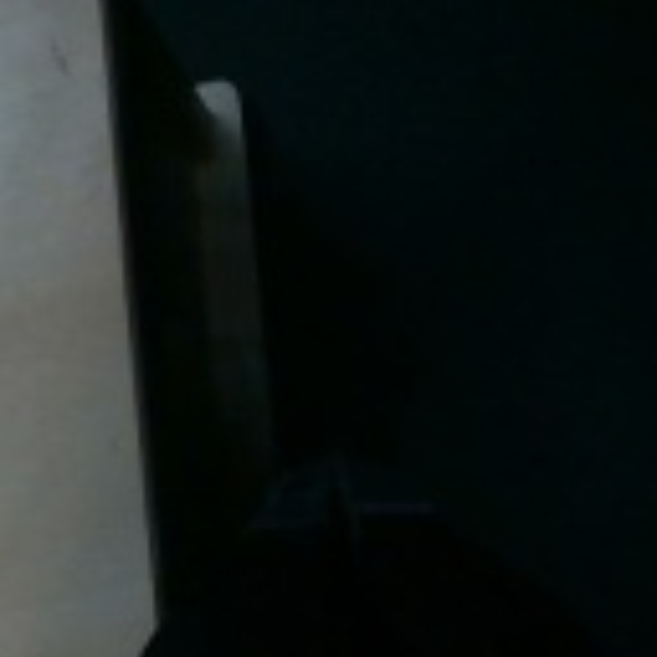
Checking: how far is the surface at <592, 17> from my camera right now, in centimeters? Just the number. 18.9
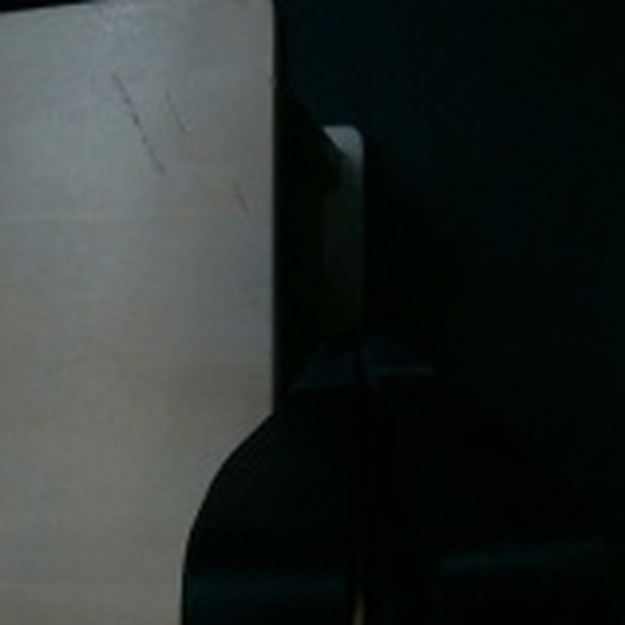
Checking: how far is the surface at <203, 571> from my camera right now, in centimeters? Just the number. 7.2
